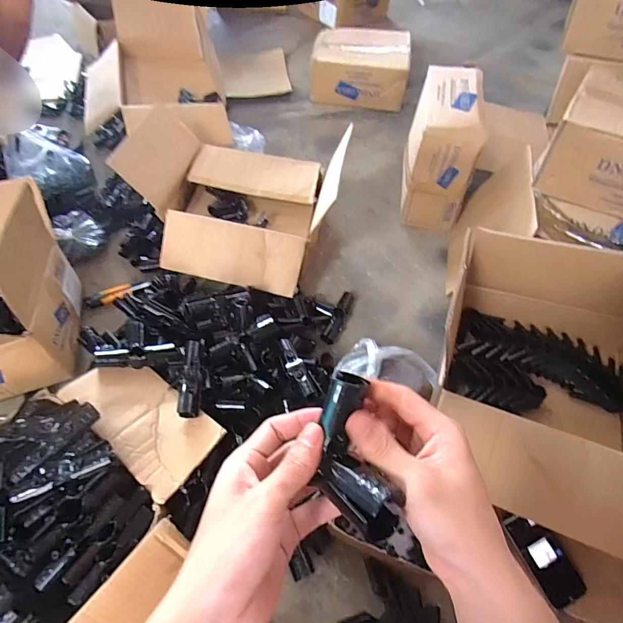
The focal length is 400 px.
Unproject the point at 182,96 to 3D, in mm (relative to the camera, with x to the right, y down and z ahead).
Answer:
(-381, -631, 1171)

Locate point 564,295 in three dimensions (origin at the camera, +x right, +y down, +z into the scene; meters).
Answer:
(0.501, -0.031, 0.789)

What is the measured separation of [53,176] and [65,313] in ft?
1.623

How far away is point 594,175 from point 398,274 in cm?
44.2

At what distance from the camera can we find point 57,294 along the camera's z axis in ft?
2.546

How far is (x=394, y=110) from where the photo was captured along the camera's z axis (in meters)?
1.422

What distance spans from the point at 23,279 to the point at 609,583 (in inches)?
42.91

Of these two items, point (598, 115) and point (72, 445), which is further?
point (598, 115)

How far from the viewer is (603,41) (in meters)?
0.836

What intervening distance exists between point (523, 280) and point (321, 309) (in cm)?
42.7

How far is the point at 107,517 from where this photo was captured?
546 millimetres

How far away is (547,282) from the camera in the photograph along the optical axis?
0.800 metres

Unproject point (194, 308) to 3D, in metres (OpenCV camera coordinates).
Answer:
(-0.218, -0.006, 0.742)

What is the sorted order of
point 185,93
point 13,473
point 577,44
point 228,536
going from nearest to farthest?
point 228,536 < point 13,473 < point 577,44 < point 185,93

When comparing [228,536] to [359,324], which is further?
[359,324]

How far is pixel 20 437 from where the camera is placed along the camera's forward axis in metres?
0.594

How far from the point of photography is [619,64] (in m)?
0.826

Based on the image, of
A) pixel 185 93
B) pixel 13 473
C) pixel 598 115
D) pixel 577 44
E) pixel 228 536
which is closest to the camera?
pixel 228 536

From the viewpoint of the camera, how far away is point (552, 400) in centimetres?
74.9

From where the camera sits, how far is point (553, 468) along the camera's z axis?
1.884 ft

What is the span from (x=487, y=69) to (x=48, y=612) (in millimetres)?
2137

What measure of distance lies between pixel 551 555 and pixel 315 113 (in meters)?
1.402
